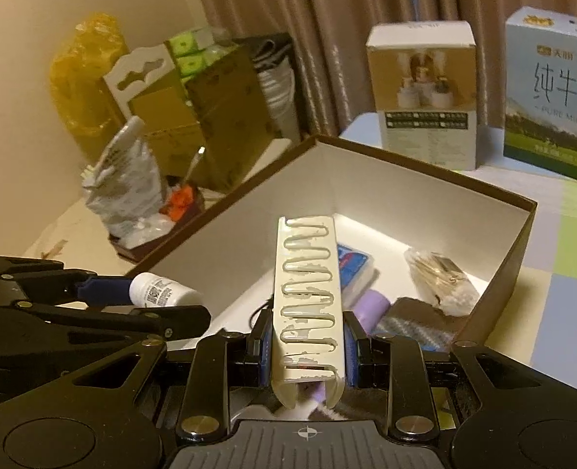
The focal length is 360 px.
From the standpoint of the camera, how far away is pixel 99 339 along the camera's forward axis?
12.3 centimetres

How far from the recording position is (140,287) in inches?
7.79

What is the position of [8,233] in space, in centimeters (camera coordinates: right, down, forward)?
(-115.1, -0.3, 117.7)

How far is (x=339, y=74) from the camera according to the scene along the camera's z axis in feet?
4.714

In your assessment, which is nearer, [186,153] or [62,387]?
[62,387]

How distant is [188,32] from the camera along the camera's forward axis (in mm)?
1132

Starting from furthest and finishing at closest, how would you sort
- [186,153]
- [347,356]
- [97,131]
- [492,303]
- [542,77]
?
1. [97,131]
2. [186,153]
3. [542,77]
4. [492,303]
5. [347,356]

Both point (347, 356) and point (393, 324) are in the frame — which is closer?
point (347, 356)

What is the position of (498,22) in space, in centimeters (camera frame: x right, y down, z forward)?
(71.7, -73.7, 95.5)

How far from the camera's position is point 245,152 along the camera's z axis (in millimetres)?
1229

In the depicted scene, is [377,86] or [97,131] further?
[97,131]

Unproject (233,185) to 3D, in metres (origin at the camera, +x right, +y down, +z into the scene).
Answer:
(-0.179, -0.158, 1.181)

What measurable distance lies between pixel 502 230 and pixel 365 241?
0.171 metres

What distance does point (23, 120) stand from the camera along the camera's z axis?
111.9 centimetres

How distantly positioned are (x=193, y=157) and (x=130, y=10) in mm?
965

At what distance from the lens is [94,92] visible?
1.144 m

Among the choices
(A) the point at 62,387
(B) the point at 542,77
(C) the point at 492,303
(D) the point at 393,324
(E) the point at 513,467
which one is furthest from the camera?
(B) the point at 542,77

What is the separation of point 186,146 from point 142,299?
95.2 cm

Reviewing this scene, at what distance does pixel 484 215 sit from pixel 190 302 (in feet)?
0.792

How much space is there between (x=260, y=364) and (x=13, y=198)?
1.551 m

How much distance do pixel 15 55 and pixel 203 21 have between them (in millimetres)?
957

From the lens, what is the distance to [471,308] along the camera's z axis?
0.948 ft

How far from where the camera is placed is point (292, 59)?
1407 millimetres
